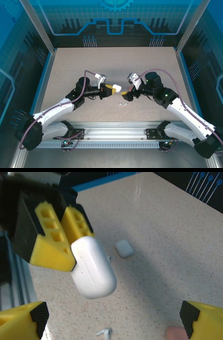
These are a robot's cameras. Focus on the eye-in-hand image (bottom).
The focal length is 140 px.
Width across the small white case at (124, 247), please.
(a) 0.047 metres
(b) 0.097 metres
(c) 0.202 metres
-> (a)
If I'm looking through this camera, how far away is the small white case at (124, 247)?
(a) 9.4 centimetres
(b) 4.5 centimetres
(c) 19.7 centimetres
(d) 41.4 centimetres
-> (d)
